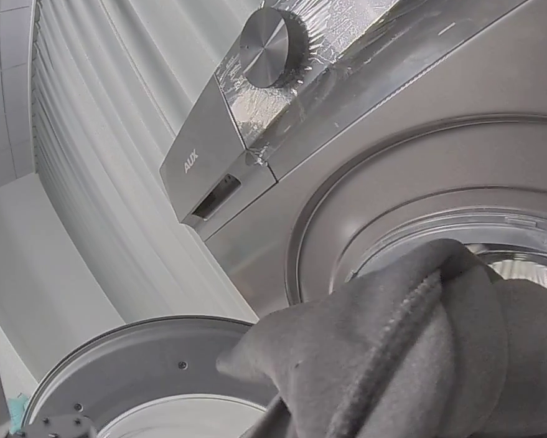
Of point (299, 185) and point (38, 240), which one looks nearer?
point (299, 185)

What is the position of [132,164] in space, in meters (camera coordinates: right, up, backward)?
(-0.738, 0.280, -1.642)

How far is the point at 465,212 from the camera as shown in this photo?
0.654ft

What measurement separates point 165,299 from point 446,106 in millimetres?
2310

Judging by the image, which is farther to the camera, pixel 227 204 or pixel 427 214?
pixel 227 204

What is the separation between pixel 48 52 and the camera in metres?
1.936

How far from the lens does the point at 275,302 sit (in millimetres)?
413

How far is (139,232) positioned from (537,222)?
2.069 metres

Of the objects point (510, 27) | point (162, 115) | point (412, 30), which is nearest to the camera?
point (510, 27)

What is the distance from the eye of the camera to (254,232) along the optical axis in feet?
1.195

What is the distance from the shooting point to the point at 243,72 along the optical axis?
9.66 inches

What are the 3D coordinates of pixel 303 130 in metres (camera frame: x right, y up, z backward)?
(0.022, 0.069, -0.247)

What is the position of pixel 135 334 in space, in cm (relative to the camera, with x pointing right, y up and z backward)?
(-15.5, -12.6, -34.0)

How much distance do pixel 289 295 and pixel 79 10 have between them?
6.158 feet

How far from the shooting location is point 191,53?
1.025m

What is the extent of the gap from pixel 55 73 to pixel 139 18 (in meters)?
1.346

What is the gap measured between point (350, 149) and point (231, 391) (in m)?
0.292

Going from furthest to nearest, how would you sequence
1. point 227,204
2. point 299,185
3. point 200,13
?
point 200,13 > point 227,204 > point 299,185

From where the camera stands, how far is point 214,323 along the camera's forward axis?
0.367 metres

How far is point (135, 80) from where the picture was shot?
1.299 meters

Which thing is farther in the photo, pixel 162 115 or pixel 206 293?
pixel 206 293

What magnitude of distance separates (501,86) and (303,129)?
0.146m

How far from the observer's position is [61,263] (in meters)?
3.396
